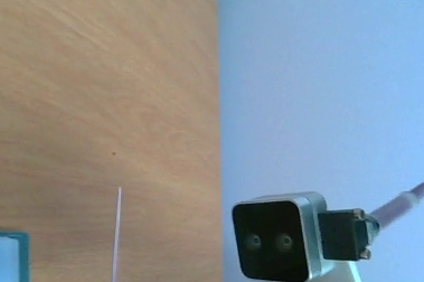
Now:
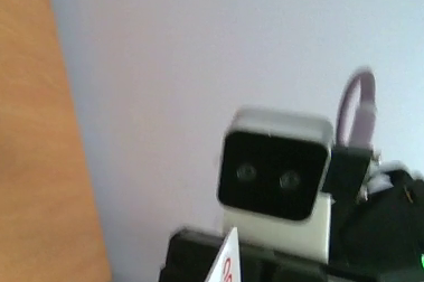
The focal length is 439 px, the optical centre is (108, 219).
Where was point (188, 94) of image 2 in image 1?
[347, 194]
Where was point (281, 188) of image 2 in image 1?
moved
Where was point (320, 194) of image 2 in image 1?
moved
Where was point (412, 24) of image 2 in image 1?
out of view
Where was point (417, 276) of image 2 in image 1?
moved
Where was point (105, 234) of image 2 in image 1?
out of view
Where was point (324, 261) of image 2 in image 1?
moved
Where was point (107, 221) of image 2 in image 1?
out of view
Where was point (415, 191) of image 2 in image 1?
moved
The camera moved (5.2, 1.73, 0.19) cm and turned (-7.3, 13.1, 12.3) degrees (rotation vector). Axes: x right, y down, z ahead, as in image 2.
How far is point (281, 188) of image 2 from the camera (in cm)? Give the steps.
Match in image 1: it moved, so can't triangulate
Estimated depth ≈ 18.8 cm
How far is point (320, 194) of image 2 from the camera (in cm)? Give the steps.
Match in image 1: it moved, so can't triangulate
Estimated depth ≈ 19.0 cm
